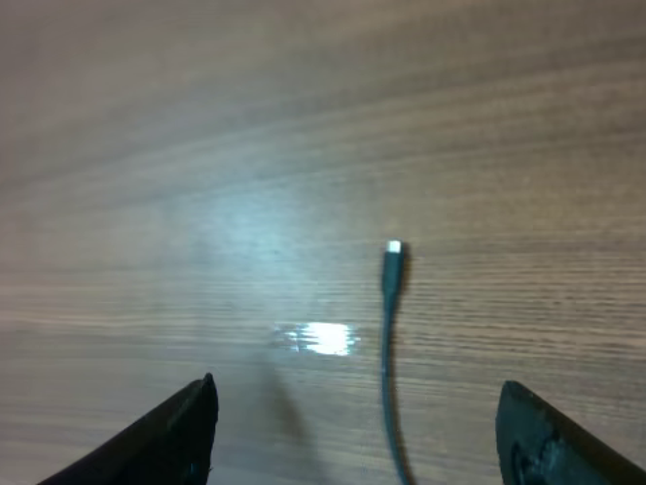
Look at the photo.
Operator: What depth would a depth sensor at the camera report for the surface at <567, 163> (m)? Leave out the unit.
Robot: 0.220
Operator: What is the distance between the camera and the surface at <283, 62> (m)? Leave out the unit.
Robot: 0.318
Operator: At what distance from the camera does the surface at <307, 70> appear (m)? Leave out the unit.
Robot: 0.307
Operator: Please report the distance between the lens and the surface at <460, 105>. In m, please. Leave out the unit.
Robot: 0.252
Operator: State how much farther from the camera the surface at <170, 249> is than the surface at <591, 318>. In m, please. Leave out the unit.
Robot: 0.132
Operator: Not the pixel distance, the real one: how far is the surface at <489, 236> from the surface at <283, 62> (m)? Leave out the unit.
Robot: 0.194
